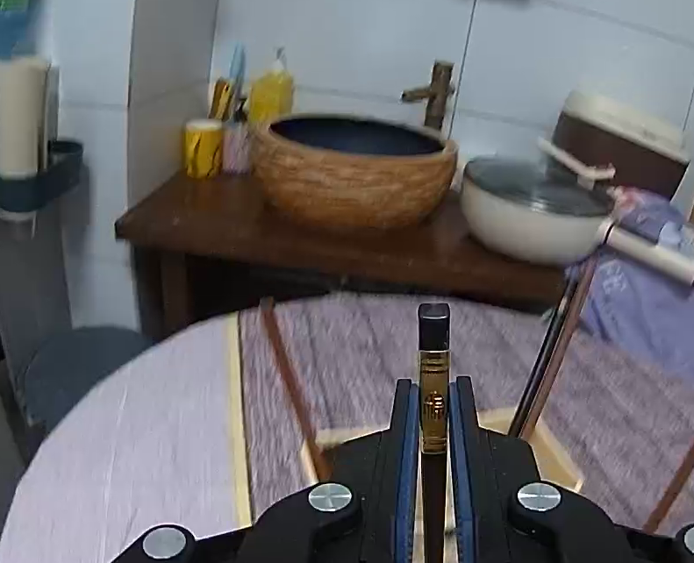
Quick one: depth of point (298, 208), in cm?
90.6 cm.

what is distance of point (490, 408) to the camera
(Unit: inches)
21.7 in.

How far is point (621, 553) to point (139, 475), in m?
0.441 m.

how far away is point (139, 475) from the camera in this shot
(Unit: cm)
42.1 cm.

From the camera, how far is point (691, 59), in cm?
104.4 cm.

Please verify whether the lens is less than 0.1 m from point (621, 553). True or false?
True.

